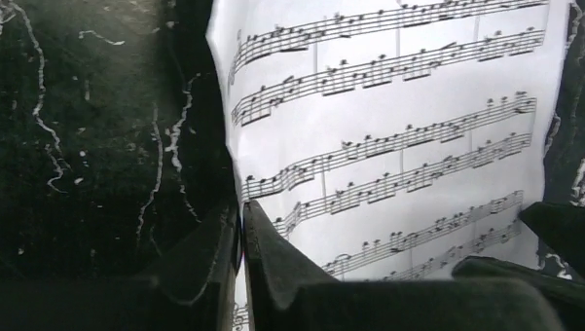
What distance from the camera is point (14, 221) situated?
4.90 inches

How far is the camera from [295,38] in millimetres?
154

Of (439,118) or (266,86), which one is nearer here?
(266,86)

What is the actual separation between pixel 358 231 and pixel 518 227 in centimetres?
11.2

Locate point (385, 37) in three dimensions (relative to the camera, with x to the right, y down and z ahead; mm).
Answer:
(37, -52, 173)

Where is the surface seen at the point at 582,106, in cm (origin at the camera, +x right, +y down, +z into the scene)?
(16.0, -3.3, 25.0)

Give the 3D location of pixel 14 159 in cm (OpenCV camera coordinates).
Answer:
(-8.6, -0.2, 12.0)

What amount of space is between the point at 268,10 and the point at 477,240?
16.9 cm

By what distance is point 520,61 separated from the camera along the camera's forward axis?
0.214m

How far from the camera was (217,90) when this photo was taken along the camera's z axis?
0.480 feet

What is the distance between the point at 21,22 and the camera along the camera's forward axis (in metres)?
0.112

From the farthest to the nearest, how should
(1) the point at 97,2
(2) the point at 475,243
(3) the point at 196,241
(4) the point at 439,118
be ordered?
1. (2) the point at 475,243
2. (4) the point at 439,118
3. (1) the point at 97,2
4. (3) the point at 196,241

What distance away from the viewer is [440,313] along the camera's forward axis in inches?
1.32

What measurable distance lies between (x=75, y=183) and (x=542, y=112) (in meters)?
0.228

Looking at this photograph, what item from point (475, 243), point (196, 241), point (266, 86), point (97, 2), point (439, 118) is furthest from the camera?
point (475, 243)

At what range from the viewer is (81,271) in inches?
5.46

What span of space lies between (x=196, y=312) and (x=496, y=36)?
20.3cm

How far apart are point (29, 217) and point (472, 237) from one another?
0.686ft

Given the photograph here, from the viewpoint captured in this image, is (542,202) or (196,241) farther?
(542,202)

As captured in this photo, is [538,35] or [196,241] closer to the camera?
[196,241]

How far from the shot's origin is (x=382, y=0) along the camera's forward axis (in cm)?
16.8

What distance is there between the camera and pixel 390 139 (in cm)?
18.9

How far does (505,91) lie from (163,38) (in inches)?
6.57
